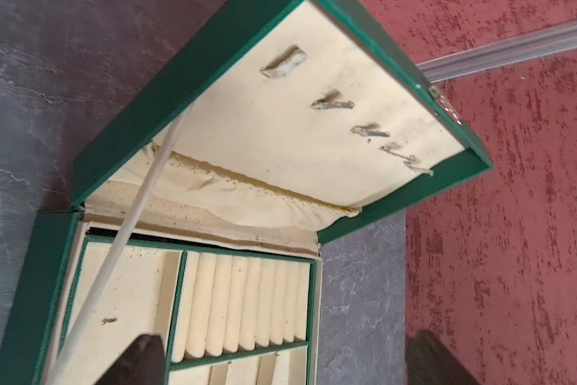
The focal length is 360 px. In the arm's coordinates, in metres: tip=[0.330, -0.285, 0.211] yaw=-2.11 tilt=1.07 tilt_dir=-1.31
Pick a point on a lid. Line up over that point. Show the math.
Lid: pixel (322, 136)
Going straight down, the gripper lands at: (60, 291)
Gap right in the image ≈ 0.105 m
Gap up in the image ≈ 0.080 m
Image right, in the arm's axes = (cos(yaw), sin(yaw)) = (cos(-2.11), sin(-2.11)) = (-0.513, -0.858)
Image up, in the arm's axes = (-sin(yaw), cos(yaw)) = (0.858, -0.513)
Move = gap right × image right + gap up × image up = 0.105 × (-0.513, -0.858) + 0.080 × (0.858, -0.513) = (0.015, -0.131) m
New position = tip + move = (0.330, -0.285) + (0.015, -0.131) = (0.345, -0.416) m
Distance to move = √(0.015² + (-0.131)²) = 0.132 m
Lined up before the move (within 0.02 m)? 0.132 ≥ 0.02, so no
